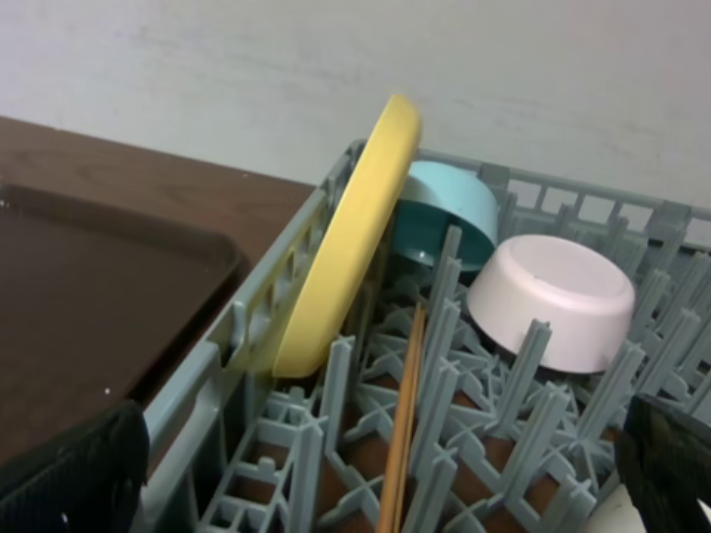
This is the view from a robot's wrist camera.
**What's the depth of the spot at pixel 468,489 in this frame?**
27.5 centimeters.

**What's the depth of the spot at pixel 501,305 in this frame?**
32.2 centimeters.

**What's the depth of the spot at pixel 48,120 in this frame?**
68.4 centimeters.

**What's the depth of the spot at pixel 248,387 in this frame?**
26.3 centimeters.

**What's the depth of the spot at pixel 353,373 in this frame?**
30.8 centimeters.

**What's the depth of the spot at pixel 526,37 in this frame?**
50.2 centimeters.

